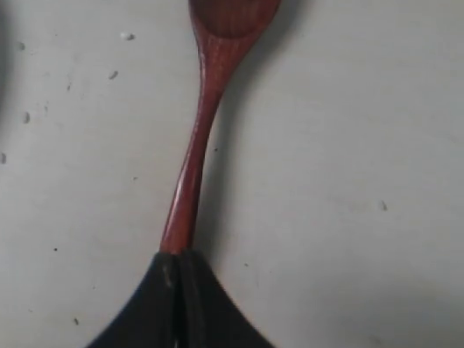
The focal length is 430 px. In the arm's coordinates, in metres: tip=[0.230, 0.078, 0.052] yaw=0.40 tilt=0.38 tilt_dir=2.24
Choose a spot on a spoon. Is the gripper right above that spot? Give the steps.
Spoon: pixel (233, 8)
Going straight down, the gripper lands at: (193, 246)
Gap right in the picture ≈ 0.015 m
Gap up in the picture ≈ 0.099 m
Picture right, in the arm's axes = (cos(yaw), sin(yaw)) = (cos(0.40), sin(0.40)) = (0.921, 0.389)
Picture up, in the arm's axes = (-sin(yaw), cos(yaw)) = (-0.389, 0.921)
Move = gap right * picture right + gap up * picture up = 0.015 * (0.921, 0.389) + 0.099 * (-0.389, 0.921) = (-0.025, 0.097) m
Target = tip + move = (0.230, 0.078) + (-0.025, 0.097) = (0.205, 0.175) m
Length of the move = sqrt((-0.025)^2 + 0.097^2) = 0.100 m
Lined up (within 0.02 m)? 0.100 >= 0.02, so no
